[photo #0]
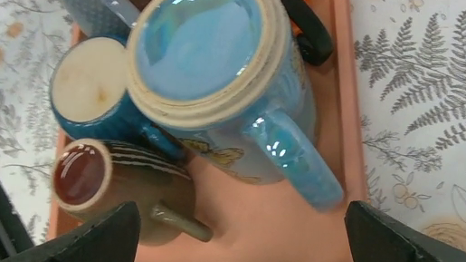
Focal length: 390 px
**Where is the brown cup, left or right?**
Left.

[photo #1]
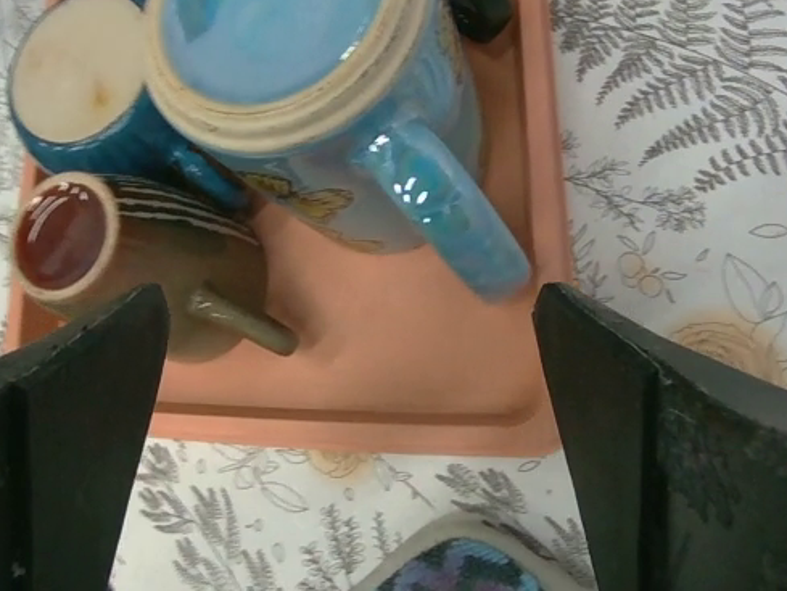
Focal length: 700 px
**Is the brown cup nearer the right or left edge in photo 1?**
Left.

